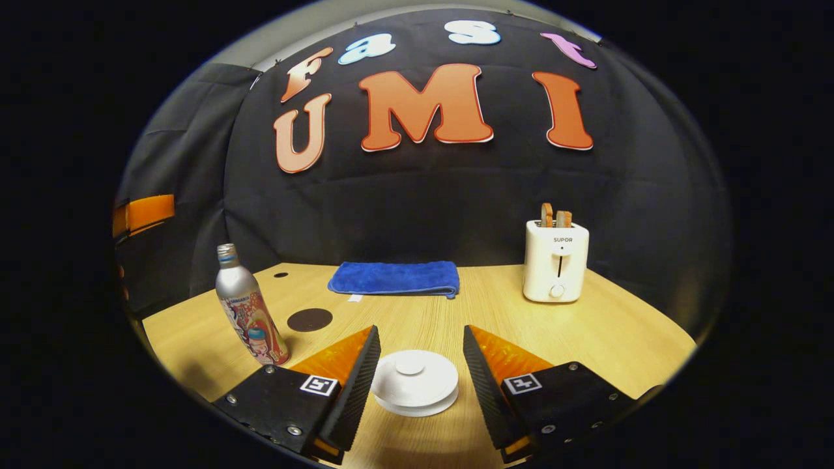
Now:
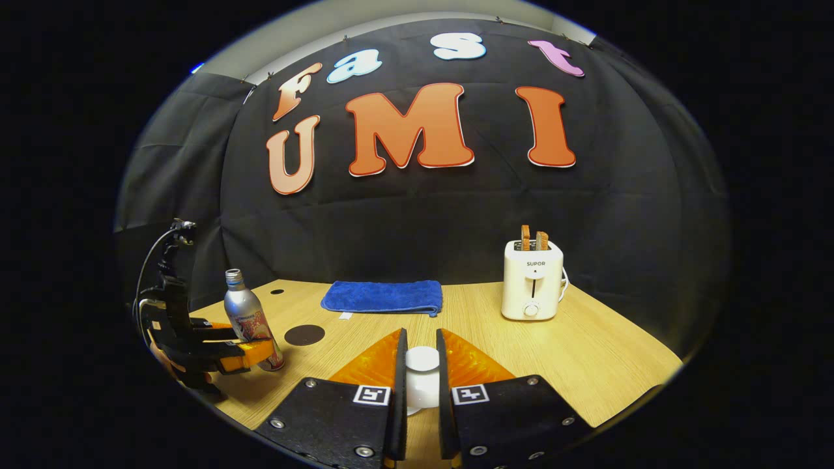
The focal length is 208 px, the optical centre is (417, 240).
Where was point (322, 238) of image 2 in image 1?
[331, 217]
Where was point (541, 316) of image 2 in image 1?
[567, 298]
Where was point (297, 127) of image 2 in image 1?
[307, 106]
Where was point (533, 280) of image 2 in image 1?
[560, 257]
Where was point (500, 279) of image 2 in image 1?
[520, 259]
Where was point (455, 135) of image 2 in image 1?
[474, 111]
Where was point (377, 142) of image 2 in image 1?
[392, 118]
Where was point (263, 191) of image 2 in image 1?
[269, 171]
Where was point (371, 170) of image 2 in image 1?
[385, 144]
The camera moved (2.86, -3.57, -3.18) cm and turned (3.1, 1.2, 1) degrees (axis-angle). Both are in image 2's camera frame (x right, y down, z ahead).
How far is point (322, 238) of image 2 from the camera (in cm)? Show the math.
Same point in image 1: (331, 217)
Lens distortion: small
With the camera's turn undone = (331, 217) rotated by (-3.1, -1.2, -1) degrees = (326, 230)
Parallax in y = 230 − 238 = -8 px, too small to triangulate
Depth ≈ 63.0 cm
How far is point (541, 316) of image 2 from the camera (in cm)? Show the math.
Same point in image 1: (567, 298)
Lens distortion: too large to triangulate
Depth ≈ 33.6 cm
